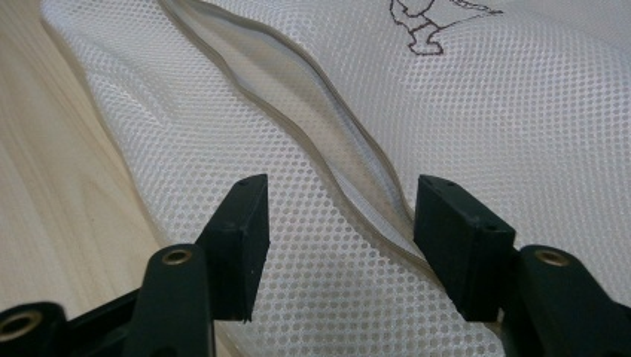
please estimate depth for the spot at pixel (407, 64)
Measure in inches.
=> 7.3in
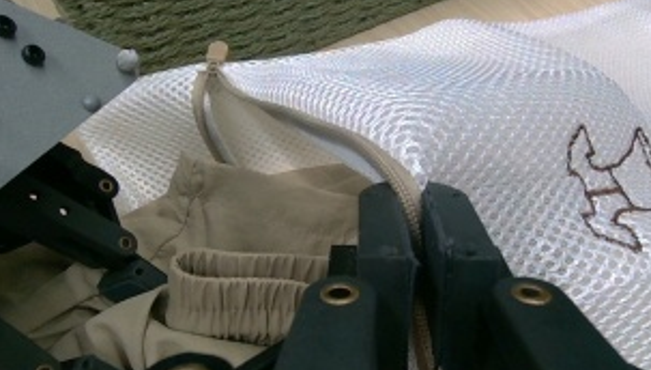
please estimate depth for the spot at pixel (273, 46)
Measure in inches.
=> 12.6in
